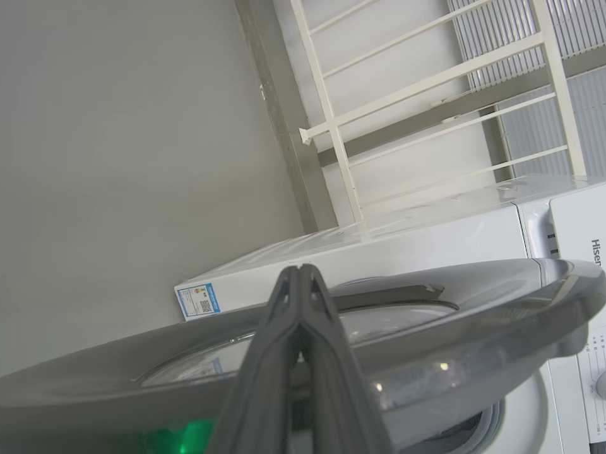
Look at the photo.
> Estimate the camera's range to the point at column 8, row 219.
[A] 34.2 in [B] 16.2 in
[B] 16.2 in
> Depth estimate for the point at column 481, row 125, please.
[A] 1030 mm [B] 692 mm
[A] 1030 mm
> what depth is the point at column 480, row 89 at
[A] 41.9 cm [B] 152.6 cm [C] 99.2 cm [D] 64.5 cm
[C] 99.2 cm
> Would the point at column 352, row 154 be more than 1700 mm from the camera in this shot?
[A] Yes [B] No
[B] No
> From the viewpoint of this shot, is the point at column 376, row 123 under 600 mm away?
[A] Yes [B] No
[B] No
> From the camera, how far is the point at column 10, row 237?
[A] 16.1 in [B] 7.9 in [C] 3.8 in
[A] 16.1 in
